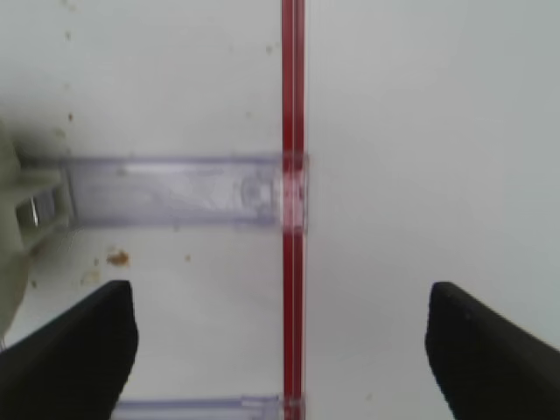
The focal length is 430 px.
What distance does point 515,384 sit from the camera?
79 mm

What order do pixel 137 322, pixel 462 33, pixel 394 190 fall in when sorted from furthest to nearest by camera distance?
pixel 137 322 > pixel 394 190 > pixel 462 33

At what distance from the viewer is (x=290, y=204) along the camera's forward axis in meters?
0.21

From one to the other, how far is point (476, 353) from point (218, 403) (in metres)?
0.20

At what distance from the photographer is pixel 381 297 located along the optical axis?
23.0cm

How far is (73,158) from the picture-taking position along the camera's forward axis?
0.20 m

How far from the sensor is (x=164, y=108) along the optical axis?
19.8cm

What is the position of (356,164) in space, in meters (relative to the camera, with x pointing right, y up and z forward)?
(0.036, 0.016, 0.207)

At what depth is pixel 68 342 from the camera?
0.282 feet

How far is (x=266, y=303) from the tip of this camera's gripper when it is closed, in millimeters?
113

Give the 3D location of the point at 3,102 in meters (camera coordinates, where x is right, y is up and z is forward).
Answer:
(-0.127, 0.043, 0.196)

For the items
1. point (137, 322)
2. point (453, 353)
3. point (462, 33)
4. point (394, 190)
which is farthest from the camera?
point (137, 322)

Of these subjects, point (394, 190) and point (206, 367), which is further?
point (206, 367)

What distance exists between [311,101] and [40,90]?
12.3cm

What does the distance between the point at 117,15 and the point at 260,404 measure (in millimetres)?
217

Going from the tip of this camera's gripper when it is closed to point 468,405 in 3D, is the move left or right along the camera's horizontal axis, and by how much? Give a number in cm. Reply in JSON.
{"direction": "right", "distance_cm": 4.2}

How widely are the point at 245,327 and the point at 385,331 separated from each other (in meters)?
0.08

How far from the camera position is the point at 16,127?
200 mm

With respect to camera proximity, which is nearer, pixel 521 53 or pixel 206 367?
pixel 521 53

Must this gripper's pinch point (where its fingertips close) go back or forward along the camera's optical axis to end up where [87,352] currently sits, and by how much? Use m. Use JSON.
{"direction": "back", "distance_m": 0.026}

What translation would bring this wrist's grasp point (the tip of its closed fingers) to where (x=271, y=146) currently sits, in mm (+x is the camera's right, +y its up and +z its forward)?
(-5, 57, 85)

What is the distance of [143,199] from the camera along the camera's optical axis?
0.21 meters

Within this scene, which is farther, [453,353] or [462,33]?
[462,33]

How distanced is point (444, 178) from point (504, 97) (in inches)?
1.76

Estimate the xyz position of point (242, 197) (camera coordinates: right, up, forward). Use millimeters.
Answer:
(-20, 0, 211)

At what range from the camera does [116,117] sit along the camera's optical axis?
199 mm

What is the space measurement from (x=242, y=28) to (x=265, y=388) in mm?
192
